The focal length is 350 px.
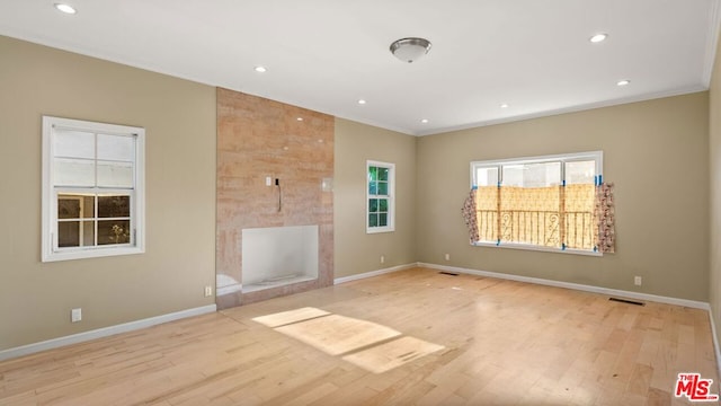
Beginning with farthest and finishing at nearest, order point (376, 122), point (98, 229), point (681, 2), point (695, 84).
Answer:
point (376, 122) > point (695, 84) > point (98, 229) > point (681, 2)

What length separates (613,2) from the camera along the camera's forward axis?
267 cm

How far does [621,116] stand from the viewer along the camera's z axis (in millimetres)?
5250

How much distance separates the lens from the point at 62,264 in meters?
3.44

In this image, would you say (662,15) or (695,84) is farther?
(695,84)

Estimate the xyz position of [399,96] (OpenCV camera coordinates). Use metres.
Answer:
(0.56, -1.54, 5.12)

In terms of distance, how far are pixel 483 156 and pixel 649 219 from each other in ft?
8.84

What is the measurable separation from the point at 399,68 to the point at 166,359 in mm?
3763

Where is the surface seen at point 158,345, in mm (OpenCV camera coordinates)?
(-1978, 1394, 3457)

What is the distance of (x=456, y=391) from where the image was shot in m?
2.62

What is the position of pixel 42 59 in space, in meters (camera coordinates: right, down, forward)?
(-3.01, -1.36, 3.35)

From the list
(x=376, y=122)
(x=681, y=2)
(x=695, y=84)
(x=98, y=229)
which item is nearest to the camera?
(x=681, y=2)

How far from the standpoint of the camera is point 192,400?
2502 millimetres

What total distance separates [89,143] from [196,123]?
1.12 meters

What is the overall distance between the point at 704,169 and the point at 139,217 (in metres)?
7.00

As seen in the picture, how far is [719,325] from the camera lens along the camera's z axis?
3.09 metres

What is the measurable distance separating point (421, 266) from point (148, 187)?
5.43 m

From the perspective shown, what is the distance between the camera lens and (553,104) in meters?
5.43

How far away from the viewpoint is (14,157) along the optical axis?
3199 millimetres

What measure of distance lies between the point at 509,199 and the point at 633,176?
73.2 inches

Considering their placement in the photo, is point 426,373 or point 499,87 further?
point 499,87

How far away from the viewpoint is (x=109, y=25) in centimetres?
308

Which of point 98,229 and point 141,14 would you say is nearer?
point 141,14
